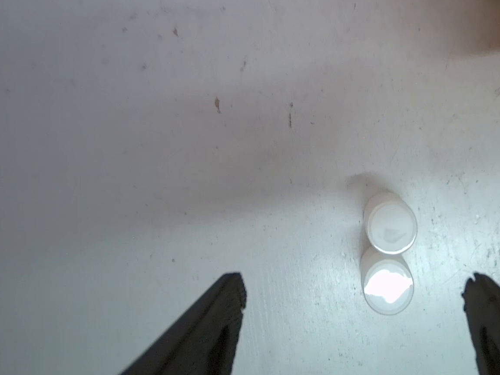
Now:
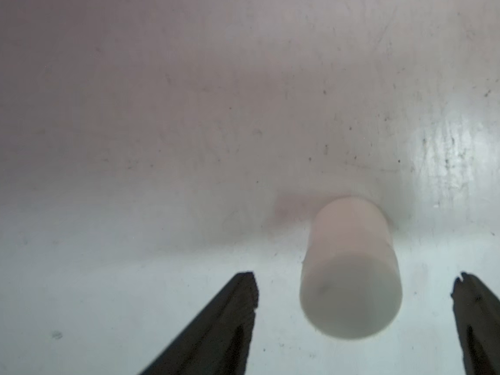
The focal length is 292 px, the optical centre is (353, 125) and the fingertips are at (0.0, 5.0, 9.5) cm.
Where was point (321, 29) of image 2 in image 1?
[364, 155]
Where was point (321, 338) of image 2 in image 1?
[366, 348]
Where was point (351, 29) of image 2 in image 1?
[378, 154]
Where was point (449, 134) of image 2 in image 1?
[431, 204]
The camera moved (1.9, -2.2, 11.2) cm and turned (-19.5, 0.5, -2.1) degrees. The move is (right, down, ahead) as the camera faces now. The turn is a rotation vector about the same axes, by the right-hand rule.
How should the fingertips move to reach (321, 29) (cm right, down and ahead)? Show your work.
Match in image 1: (364, 155)
Lens distortion: small
Corrected for the turn = (364, 155) rotated by (19.5, -0.5, 2.1) degrees = (362, 55)
Disparity in x = 362 - 321 = 41 px
Pixels from centre = 362 - 353 = 9 px
Depth = (focal length × move right - pixels from centre × move ahead) / disparity = (292 × 1.9 - 9 × 11.2) / 41 = (554.8 - 100.8) / 41 = 454 / 41 = 11.1 cm
Right of the camera ≈ -1.2 cm
Down from the camera ≈ -3.4 cm
Offset = (right, down, depth) - fingertips = (-1.2, -3.4, 11.1) - (0.0, 5.0, 9.5) = (-1.2, -8.4, 1.6) cm
Between the fingers? no
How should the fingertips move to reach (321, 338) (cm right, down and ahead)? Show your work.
Match in image 1: (366, 348)
Lens distortion: small
Corrected for the turn = (366, 348) rotated by (19.5, -0.5, 2.1) degrees = (356, 219)
Disparity in y = 219 - 338 = -119 px
Pixels from centre = 219 - 125 = 94 px
Depth = (focal length × move down - pixels from centre × move ahead) / disparity = (292 × (-2.2) - 94 × 11.2) / (-119) = (-642.4 - 1052.8) / (-119) = -1695.2 / (-119) = 14.2 cm
Right of the camera ≈ -1.6 cm
Down from the camera ≈ 9.7 cm
Offset = (right, down, depth) - fingertips = (-1.6, 9.7, 14.2) - (0.0, 5.0, 9.5) = (-1.6, 4.7, 4.7) cm
Between the fingers? no
